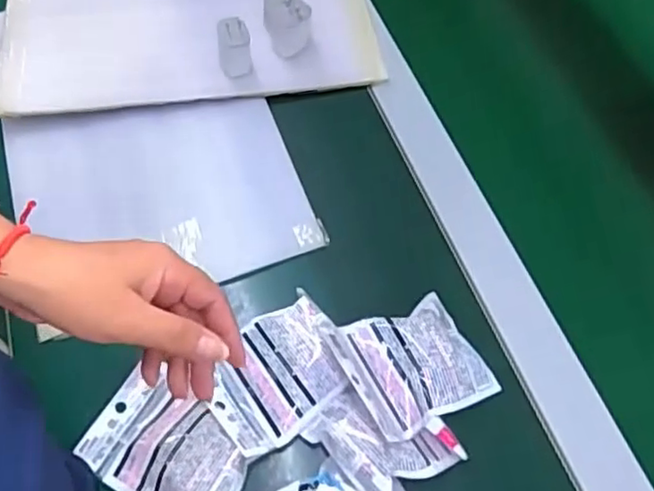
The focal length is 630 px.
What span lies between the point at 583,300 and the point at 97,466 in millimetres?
1273

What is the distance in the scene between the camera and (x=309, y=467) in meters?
0.517

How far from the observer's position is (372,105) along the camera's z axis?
67.1 cm

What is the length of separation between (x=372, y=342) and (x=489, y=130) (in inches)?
38.38

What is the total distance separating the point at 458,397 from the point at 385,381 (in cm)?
5.7

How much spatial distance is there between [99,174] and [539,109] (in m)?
0.984

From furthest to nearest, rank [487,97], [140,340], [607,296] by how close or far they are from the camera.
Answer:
[607,296] → [487,97] → [140,340]

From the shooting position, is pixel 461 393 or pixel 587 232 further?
pixel 587 232

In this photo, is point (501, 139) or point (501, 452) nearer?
point (501, 452)

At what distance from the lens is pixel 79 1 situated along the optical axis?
744mm

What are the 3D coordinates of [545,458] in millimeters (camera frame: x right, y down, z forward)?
(190, 186, 617)

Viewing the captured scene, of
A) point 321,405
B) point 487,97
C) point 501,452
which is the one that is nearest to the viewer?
point 321,405

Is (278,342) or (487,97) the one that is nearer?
(278,342)

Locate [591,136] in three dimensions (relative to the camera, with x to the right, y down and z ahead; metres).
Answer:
(0.532, -0.228, 1.340)

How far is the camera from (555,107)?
132.1cm

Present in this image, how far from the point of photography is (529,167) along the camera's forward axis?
1.425 metres

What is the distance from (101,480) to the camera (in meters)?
0.496

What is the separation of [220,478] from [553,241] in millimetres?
1183

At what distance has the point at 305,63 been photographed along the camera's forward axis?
663 millimetres

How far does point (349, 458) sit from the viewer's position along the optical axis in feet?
1.607

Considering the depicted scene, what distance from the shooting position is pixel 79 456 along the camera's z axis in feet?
1.640

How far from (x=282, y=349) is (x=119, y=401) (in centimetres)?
14.0

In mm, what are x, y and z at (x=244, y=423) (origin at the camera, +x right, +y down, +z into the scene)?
(-67, 137, 508)
